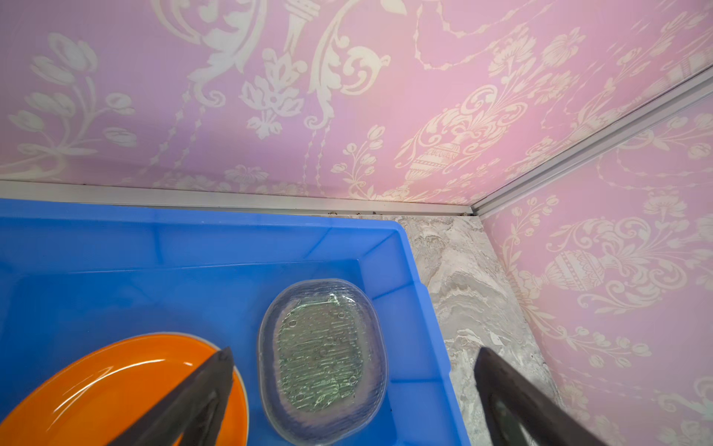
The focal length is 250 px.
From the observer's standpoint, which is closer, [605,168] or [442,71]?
[442,71]

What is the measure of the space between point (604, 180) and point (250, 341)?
0.68 metres

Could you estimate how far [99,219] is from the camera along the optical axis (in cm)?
16.7

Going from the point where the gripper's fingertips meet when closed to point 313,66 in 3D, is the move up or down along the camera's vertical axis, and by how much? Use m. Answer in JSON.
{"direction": "up", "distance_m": 0.176}

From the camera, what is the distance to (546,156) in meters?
0.53

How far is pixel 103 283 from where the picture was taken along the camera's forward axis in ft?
0.73

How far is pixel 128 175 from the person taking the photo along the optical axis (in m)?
0.27

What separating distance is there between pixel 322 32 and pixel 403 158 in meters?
0.22

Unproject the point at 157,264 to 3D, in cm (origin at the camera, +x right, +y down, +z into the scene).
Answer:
(-19.0, 4.1, 24.2)

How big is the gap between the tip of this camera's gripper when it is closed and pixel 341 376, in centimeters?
22.0

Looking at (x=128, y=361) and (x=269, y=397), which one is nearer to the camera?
(x=128, y=361)

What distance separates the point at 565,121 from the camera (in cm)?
42.0

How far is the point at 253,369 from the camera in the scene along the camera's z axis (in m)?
0.25

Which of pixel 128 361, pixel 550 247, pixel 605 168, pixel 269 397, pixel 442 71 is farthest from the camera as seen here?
pixel 550 247

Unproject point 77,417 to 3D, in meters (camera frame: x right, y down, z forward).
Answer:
(-0.190, 0.128, 0.172)

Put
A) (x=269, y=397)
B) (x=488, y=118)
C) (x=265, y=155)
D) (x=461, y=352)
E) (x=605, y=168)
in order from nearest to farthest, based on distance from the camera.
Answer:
(x=269, y=397)
(x=265, y=155)
(x=488, y=118)
(x=461, y=352)
(x=605, y=168)

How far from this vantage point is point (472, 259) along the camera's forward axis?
547 mm

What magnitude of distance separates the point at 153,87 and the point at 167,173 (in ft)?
0.36

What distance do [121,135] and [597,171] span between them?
76.3 cm

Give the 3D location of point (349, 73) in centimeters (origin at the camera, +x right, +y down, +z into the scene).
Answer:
(-0.4, -12.8, 23.5)

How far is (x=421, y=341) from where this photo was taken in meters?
0.28

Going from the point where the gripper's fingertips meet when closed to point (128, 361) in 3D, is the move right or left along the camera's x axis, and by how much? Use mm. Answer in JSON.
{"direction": "left", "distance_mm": 175}

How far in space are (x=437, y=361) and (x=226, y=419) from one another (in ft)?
0.67

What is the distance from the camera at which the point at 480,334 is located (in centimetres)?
45.7

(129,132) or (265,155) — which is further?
(265,155)

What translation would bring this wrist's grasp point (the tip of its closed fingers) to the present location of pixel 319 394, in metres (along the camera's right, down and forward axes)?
(-0.036, 0.121, 0.166)

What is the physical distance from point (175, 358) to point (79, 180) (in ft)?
0.68
